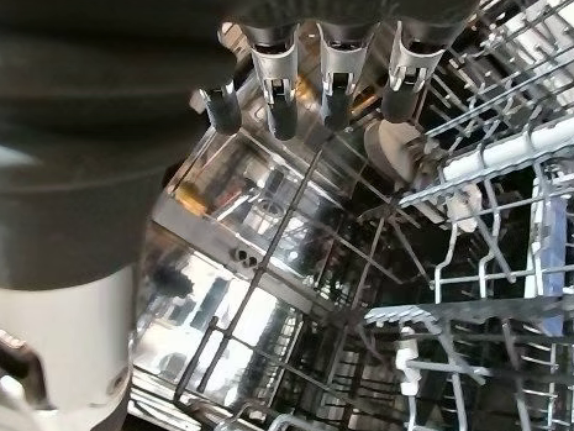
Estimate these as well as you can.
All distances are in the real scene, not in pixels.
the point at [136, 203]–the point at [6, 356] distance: 0.035 meters
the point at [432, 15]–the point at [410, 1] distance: 0.008 meters
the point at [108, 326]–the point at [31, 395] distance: 0.021 meters
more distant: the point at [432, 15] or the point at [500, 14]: the point at [500, 14]
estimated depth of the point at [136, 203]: 0.058 meters
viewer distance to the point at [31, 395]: 0.069 meters
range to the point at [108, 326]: 0.066 meters
